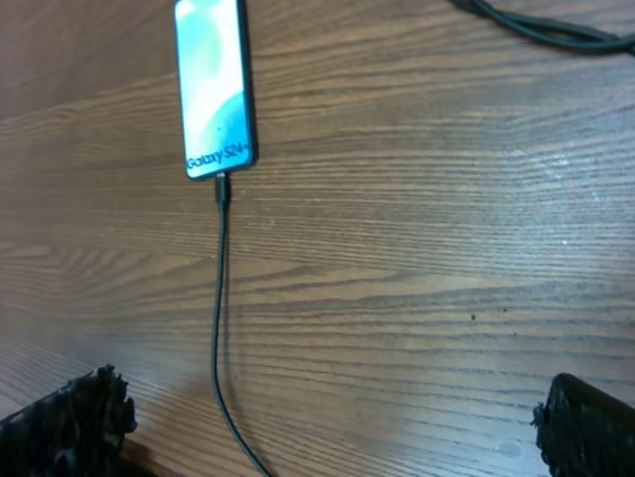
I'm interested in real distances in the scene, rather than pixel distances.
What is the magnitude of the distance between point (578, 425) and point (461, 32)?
0.761 ft

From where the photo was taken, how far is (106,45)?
44.7cm

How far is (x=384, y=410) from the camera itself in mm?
276

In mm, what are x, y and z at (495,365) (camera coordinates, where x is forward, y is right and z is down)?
(237, 101, 71)

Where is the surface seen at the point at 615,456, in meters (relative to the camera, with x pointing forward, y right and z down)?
(0.069, 0.050, 0.037)

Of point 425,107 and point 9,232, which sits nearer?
point 425,107

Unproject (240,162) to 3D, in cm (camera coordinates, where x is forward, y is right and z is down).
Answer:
(33.2, -5.9, -5.8)

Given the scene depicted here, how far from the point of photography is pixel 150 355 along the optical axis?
16.12 inches

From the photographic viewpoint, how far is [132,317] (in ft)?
1.390

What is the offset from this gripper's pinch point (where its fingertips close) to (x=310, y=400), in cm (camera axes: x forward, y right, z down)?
(21.3, -1.0, 8.1)

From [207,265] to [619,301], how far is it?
0.291 metres

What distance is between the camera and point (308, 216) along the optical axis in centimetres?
30.7

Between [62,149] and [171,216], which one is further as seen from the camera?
[62,149]

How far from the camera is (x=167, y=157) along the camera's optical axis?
39.3cm

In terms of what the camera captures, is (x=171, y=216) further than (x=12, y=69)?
No

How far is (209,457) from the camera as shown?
365mm

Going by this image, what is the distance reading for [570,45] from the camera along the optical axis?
213 millimetres

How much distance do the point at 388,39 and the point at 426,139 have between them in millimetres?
72

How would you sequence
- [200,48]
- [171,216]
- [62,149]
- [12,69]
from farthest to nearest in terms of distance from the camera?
[12,69], [62,149], [171,216], [200,48]

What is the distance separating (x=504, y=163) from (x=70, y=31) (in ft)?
1.612

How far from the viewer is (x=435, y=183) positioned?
25.6cm

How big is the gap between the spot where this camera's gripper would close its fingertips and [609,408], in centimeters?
5.2

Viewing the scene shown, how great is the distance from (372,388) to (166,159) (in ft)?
0.877

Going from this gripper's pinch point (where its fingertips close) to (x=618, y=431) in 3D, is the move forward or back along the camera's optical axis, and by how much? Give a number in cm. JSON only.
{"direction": "back", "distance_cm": 2.7}

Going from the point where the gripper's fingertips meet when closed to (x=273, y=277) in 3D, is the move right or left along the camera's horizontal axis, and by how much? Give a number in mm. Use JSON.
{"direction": "left", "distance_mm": 38}

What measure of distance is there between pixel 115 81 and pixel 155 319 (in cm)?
24.1

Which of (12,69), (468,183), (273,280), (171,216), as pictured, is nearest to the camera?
(468,183)
